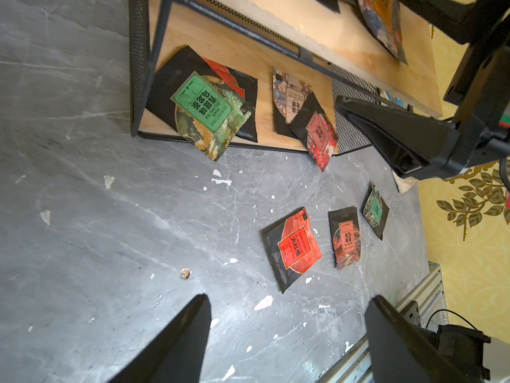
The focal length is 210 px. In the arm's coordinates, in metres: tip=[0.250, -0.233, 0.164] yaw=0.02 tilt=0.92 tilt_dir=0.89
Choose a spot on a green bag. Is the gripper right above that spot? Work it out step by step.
Green bag: pixel (206, 109)
Going straight down, the gripper lands at: (184, 263)
Offset right in the image ≈ 0.002 m
Offset up in the image ≈ 0.142 m
Image right, in the arm's axes = (cos(yaw), sin(yaw)) = (cos(0.02), sin(0.02)) = (1.000, 0.020)
Image up, in the arm's axes = (-sin(yaw), cos(yaw)) = (-0.020, 1.000)
Move = offset right × image right + offset up × image up = 0.002 × (1.000, 0.020) + 0.142 × (-0.020, 1.000) = (-0.001, 0.142) m
Goal = tip + move = (0.250, -0.233) + (-0.001, 0.142) = (0.249, -0.091) m
Length of the move = √((-0.001)² + 0.142²) = 0.142 m
Lined up (within 0.02 m)? 0.142 ≥ 0.02, so no
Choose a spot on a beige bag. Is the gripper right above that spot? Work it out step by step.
Beige bag: pixel (293, 96)
Going straight down, the gripper lands at: (184, 263)
Offset right in the image ≈ 0.123 m
Offset up in the image ≈ 0.206 m
Image right, in the arm's axes = (cos(yaw), sin(yaw)) = (cos(0.02), sin(0.02)) = (1.000, 0.020)
Image up, in the arm's axes = (-sin(yaw), cos(yaw)) = (-0.020, 1.000)
Move = offset right × image right + offset up × image up = 0.123 × (1.000, 0.020) + 0.206 × (-0.020, 1.000) = (0.119, 0.208) m
Goal = tip + move = (0.250, -0.233) + (0.119, 0.208) = (0.369, -0.025) m
Length of the move = √(0.119² + 0.208²) = 0.240 m
Lined up (within 0.02 m)? 0.240 ≥ 0.02, so no
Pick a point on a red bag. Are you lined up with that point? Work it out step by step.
Red bag: pixel (223, 71)
Going straight down, the gripper lands at: (184, 263)
Offset right in the image ≈ 0.021 m
Offset up in the image ≈ 0.196 m
Image right, in the arm's axes = (cos(yaw), sin(yaw)) = (cos(0.02), sin(0.02)) = (1.000, 0.020)
Image up, in the arm's axes = (-sin(yaw), cos(yaw)) = (-0.020, 1.000)
Move = offset right × image right + offset up × image up = 0.021 × (1.000, 0.020) + 0.196 × (-0.020, 1.000) = (0.017, 0.196) m
Goal = tip + move = (0.250, -0.233) + (0.017, 0.196) = (0.267, -0.037) m
Length of the move = √(0.017² + 0.196²) = 0.197 m
Lined up (within 0.02 m)? 0.197 ≥ 0.02, so no
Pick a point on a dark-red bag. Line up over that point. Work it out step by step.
Dark-red bag: pixel (319, 139)
Going straight down, the gripper lands at: (184, 263)
Offset right in the image ≈ 0.178 m
Offset up in the image ≈ 0.158 m
Image right, in the arm's axes = (cos(yaw), sin(yaw)) = (cos(0.02), sin(0.02)) = (1.000, 0.020)
Image up, in the arm's axes = (-sin(yaw), cos(yaw)) = (-0.020, 1.000)
Move = offset right × image right + offset up × image up = 0.178 × (1.000, 0.020) + 0.158 × (-0.020, 1.000) = (0.175, 0.162) m
Goal = tip + move = (0.250, -0.233) + (0.175, 0.162) = (0.425, -0.071) m
Length of the move = √(0.175² + 0.162²) = 0.238 m
Lined up before the move (within 0.02 m)? 0.238 ≥ 0.02, so no
